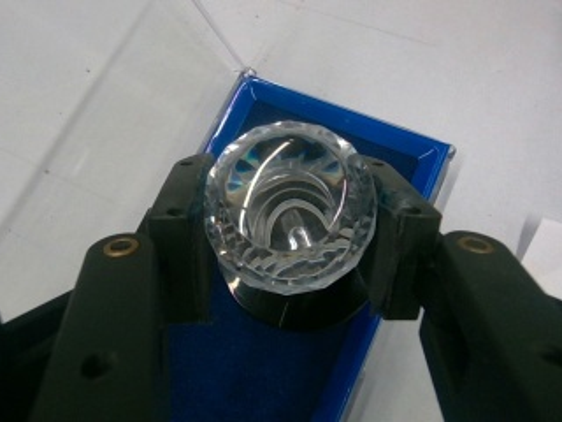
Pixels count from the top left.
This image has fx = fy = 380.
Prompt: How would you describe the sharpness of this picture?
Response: Slightly soft and a bit grainy

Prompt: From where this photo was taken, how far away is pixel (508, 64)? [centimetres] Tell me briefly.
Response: That's 16.2 centimetres.

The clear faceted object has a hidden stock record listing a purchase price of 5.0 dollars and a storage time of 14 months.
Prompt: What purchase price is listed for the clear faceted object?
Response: The listed purchase price is 5.0 dollars.

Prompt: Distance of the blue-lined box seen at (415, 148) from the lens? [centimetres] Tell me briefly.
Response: Close to 13.9 centimetres.

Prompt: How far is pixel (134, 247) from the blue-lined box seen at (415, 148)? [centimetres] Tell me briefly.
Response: Estimated: 10.5 centimetres.

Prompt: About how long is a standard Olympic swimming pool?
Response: A standard Olympic swimming pool is 50 metres long.

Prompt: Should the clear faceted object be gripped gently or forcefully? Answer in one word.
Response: Gently

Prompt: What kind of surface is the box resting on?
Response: The box is resting on a plain, whitish flat surface.

